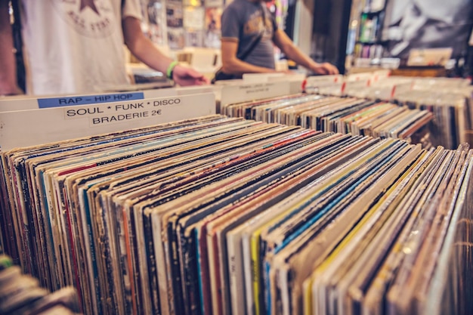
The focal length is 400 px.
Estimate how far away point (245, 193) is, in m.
0.864
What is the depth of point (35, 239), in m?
0.996
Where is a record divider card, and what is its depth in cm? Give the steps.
Pixel: (253, 91)
Opposite edges: (221, 95), (290, 87)
Apparent size = sqrt((290 - 221)^2 + (95 - 87)^2) = 69 px
Real size: about 28.0 cm
Distance from the camera = focal length * real size / apparent size = 400 * 28.0 / 69 = 162.3 cm
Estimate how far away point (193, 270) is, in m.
0.816
